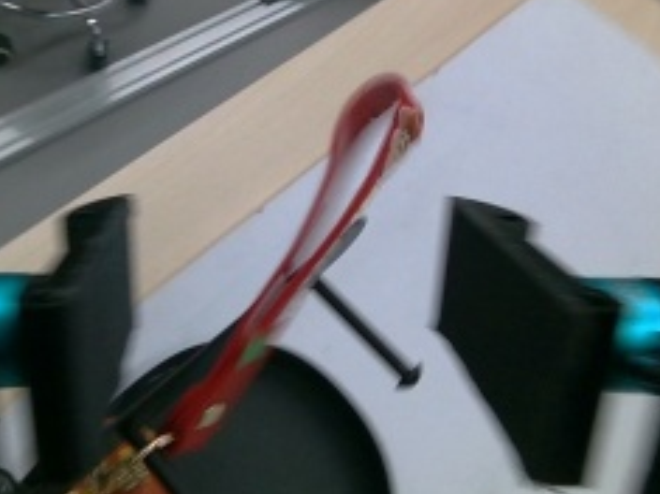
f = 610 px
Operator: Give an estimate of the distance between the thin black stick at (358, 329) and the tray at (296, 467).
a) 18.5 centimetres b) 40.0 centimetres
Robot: a
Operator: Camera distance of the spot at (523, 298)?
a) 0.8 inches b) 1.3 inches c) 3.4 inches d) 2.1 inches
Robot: c
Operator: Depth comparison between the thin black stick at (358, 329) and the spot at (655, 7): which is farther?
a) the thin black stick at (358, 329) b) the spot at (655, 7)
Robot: b
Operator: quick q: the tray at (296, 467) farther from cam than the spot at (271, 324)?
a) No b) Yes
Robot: b
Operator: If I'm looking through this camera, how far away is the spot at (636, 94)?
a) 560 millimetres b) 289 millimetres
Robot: a
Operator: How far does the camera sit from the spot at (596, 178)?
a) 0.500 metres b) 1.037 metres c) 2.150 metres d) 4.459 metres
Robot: a
